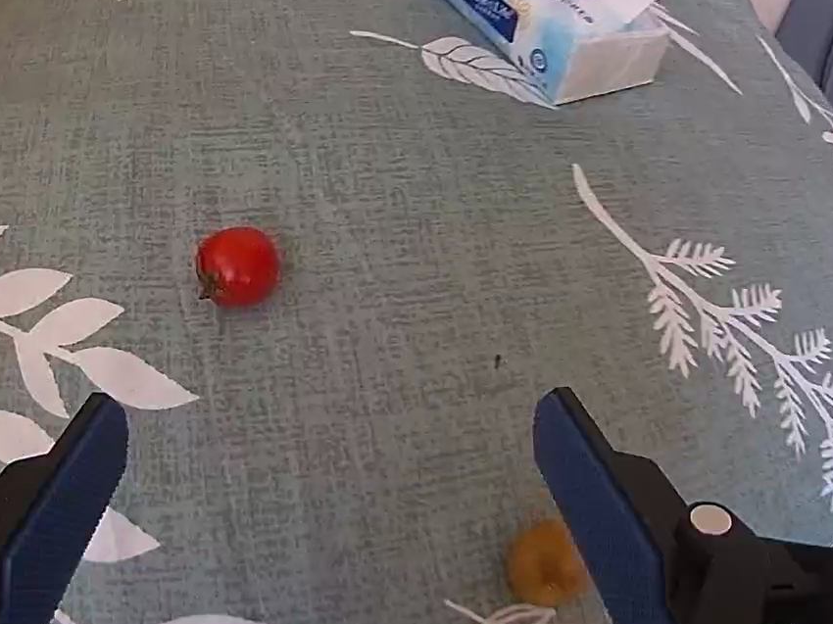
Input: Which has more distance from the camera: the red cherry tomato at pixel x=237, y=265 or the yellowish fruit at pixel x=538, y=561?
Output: The red cherry tomato
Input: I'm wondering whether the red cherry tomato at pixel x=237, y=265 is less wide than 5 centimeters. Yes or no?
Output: Yes
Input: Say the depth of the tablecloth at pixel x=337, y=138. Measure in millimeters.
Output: 255 millimeters
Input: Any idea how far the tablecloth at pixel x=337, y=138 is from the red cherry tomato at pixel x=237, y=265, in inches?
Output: 3.4 inches
